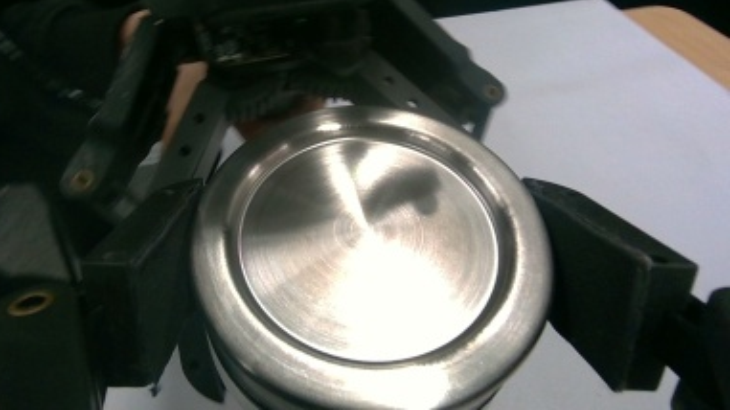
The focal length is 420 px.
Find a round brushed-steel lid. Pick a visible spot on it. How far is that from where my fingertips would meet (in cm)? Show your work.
Where the fingertips would meet: at (356, 204), depth: about 11.2 cm
Round brushed-steel lid: at (372, 269), depth: about 7.3 cm
Forward = object depth - fingertip depth = 7.3 - 11.2 = -3.9 cm
Right of the fingertips: about 0.0 cm
Down from the fingertips: about 0.9 cm
Distance = sqrt(forward^2 + right^2 + down^2) = sqrt((-3.9)^2 + 0.0^2 + 0.9^2) = 4.0 cm
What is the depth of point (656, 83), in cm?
37.4
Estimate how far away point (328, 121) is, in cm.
8.8
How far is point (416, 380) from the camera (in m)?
0.062
